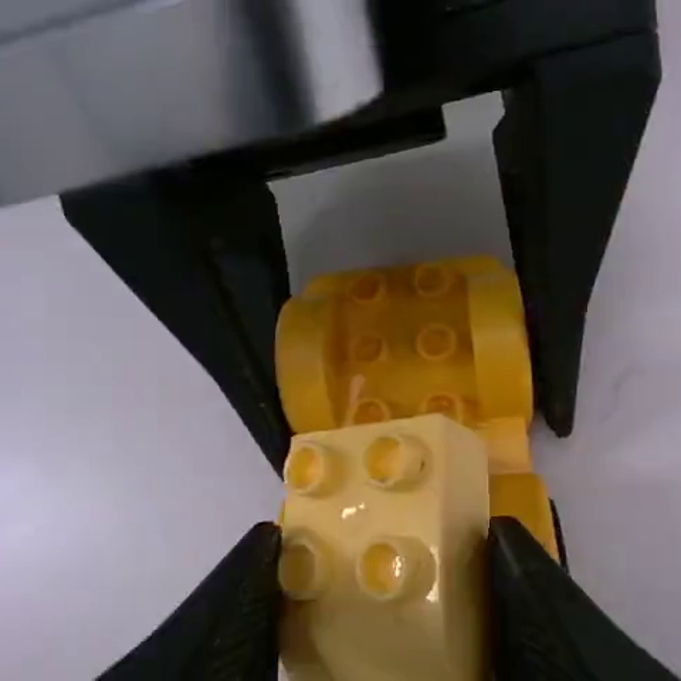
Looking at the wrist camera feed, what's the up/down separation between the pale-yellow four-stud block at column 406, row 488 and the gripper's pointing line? 13 mm up
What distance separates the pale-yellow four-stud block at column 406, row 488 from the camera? 90 mm
